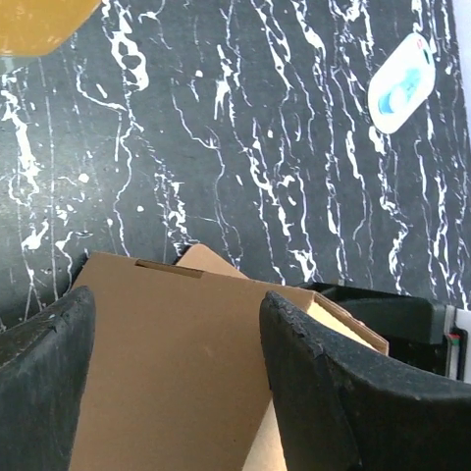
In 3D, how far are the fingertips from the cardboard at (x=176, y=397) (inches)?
~1.9 inches.
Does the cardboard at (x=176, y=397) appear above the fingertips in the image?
No.
